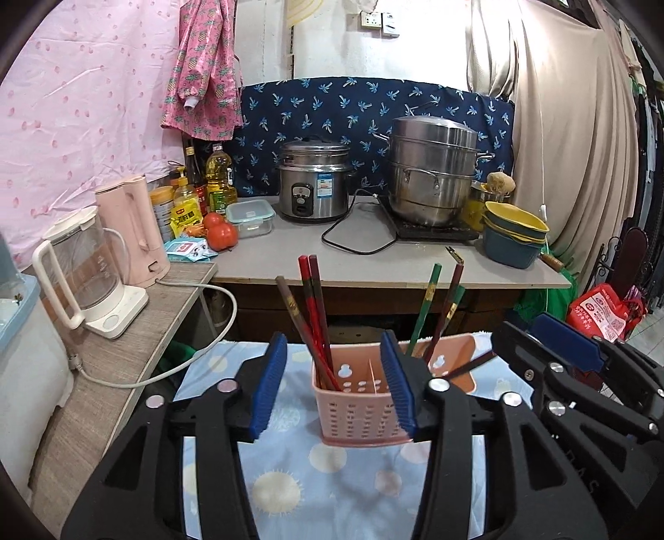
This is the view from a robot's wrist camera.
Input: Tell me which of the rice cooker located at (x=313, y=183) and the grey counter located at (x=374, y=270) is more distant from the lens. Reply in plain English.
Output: Comparing the grey counter located at (x=374, y=270) and the rice cooker located at (x=313, y=183), the more distant object is the rice cooker.
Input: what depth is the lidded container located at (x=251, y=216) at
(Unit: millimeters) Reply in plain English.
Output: From where the picture was taken, the lidded container located at (x=251, y=216) is about 727 mm away.
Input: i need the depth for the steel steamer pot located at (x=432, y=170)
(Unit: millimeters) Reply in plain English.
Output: The steel steamer pot located at (x=432, y=170) has a depth from the camera of 639 mm.
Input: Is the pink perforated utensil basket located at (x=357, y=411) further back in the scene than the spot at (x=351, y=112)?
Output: no
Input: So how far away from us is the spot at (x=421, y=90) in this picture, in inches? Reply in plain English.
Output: From the lens, the spot at (x=421, y=90) is about 31.6 in away.
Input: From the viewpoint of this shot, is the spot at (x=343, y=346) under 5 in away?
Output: no
